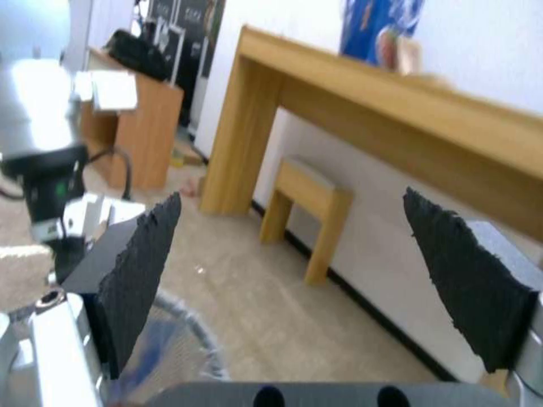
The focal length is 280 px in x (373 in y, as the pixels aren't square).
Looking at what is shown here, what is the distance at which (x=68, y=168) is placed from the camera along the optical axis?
0.880 ft

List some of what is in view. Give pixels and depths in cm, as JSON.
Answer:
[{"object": "low stool", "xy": [308, 197], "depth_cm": 144.4}]

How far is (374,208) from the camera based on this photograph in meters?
1.49

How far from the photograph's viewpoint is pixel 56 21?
0.27 m

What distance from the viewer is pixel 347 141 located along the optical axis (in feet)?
4.90

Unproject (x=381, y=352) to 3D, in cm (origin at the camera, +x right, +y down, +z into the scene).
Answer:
(49.9, 51.0, 124.9)

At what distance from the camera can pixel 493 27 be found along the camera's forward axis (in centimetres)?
113.1

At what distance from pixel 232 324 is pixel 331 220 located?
2.236 feet

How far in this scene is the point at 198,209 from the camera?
1637 mm

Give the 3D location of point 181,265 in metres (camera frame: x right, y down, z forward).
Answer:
(-0.382, 0.196, 1.158)

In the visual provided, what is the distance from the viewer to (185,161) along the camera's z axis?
7.048 feet

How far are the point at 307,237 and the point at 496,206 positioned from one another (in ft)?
3.06

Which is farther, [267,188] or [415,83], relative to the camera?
[267,188]

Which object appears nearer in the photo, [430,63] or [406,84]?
[406,84]

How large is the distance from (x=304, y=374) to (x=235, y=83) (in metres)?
1.09

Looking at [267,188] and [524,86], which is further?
[267,188]

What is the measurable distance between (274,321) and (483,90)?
1136 mm

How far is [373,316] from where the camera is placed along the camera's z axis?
145.9 cm
